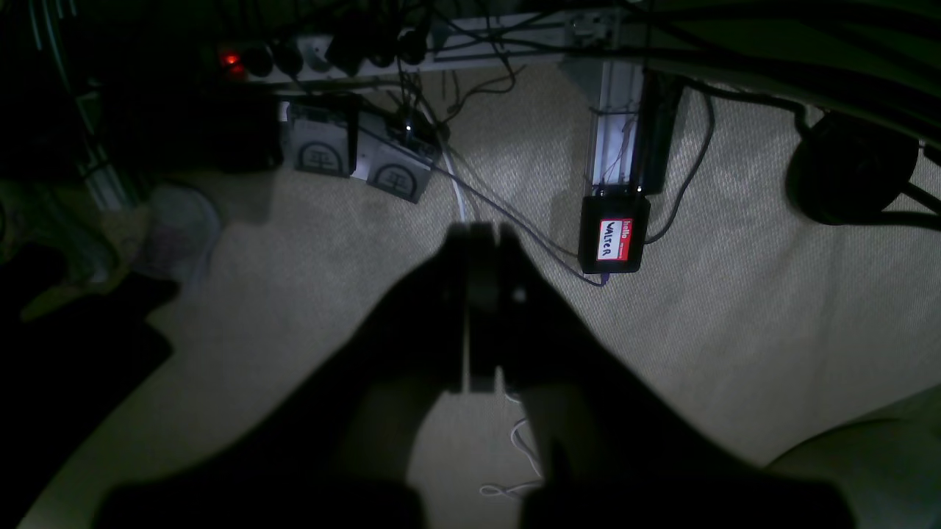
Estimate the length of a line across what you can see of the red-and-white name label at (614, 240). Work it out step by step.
Actual size ≈ 7.4 cm
Opposite edges: (613, 260), (617, 219)
Size in the image = sqrt((617 - 613)^2 + (260 - 219)^2) = 41 px
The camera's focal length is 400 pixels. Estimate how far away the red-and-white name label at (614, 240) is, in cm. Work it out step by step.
Depth = focal length * actual size / size in the image = 400 * 7.4 / 41 = 72.2 cm
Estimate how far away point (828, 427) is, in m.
0.969
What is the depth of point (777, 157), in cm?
67.2
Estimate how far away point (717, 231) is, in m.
0.743
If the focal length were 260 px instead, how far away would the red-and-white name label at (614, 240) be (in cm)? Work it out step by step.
Depth = focal length * actual size / size in the image = 260 * 7.4 / 41 = 46.9 cm
